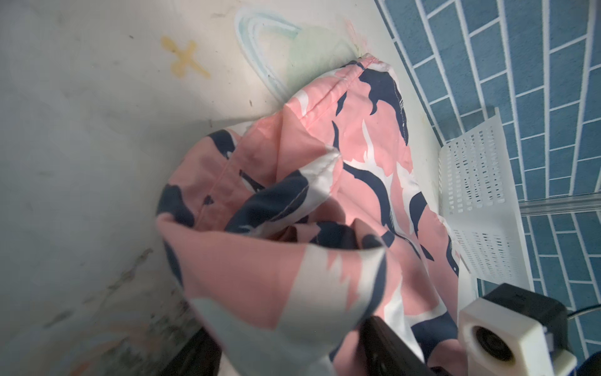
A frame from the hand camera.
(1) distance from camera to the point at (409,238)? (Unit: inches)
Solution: 9.1in
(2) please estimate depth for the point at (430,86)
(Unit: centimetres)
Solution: 41.9cm
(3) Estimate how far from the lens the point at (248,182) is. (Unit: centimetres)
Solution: 10.6cm
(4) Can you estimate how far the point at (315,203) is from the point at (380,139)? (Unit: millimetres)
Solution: 148mm
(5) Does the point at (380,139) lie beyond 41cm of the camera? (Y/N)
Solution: N
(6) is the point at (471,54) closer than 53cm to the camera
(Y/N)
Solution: Y
